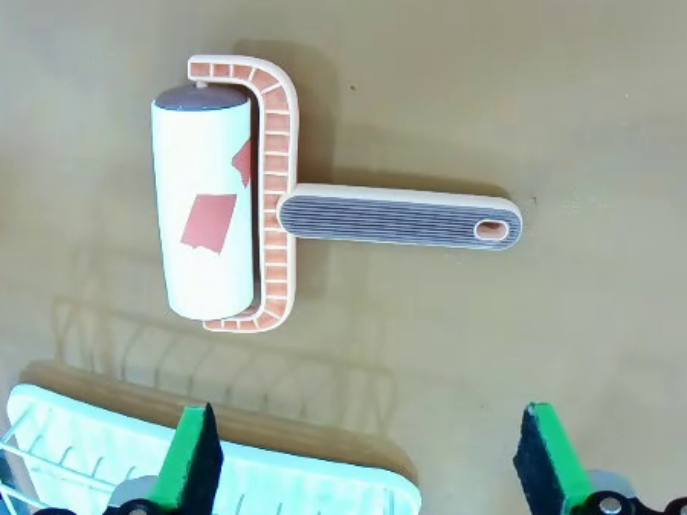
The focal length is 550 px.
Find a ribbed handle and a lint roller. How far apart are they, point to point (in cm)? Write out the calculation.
Ribbed handle: at (396, 220), depth ≈ 24.9 cm
Lint roller: at (220, 217), depth ≈ 23.5 cm
Difference across the image ≈ 7.7 cm
Depth difference = 24.9 - 23.5 = 1.4 cm
Straight-line distance = √(difference across the image² + depth difference²) = √(7.7² + 1.4²) = 7.8 cm
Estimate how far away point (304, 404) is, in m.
0.339
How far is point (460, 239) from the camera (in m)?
0.253
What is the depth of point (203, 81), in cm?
23.0
